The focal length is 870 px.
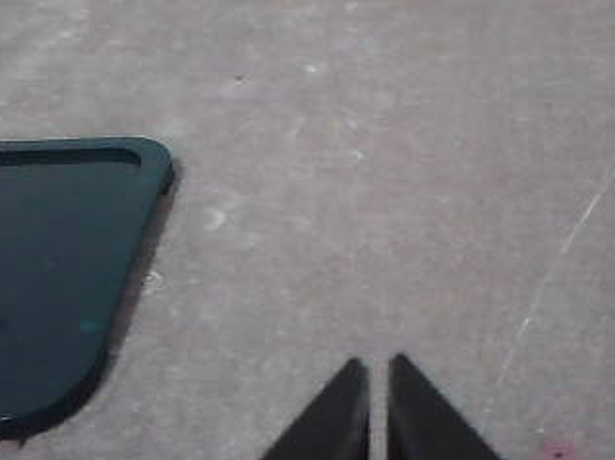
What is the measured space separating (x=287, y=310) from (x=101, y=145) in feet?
0.450

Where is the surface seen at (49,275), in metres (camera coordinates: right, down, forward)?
(-0.095, 0.016, 0.331)

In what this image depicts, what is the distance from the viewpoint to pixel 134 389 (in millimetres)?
286

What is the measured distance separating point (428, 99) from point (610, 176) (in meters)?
0.103

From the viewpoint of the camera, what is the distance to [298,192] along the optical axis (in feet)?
1.213

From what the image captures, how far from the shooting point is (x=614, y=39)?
1.538 feet

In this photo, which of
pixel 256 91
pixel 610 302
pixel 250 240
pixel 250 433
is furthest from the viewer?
pixel 256 91

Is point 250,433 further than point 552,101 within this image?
No

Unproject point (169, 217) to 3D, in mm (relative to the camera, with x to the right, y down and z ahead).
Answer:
(-56, -5, 362)

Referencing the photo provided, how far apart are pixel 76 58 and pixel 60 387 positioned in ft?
0.839

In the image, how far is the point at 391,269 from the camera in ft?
1.062

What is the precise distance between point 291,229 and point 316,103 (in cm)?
10.3

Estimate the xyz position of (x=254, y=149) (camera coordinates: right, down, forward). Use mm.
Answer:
(-24, -37, 400)

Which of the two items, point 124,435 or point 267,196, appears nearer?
point 124,435

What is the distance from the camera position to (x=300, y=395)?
0.279 metres

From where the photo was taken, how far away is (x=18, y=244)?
0.349 m

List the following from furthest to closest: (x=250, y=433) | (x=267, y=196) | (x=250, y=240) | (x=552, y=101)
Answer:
(x=552, y=101) > (x=267, y=196) > (x=250, y=240) > (x=250, y=433)

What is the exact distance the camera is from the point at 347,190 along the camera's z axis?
0.369 meters

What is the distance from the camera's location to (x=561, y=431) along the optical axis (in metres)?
0.259

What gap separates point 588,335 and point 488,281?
1.65 inches

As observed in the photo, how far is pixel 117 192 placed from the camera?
37.3cm

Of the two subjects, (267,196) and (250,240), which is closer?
(250,240)

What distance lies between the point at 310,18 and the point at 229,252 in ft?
0.733
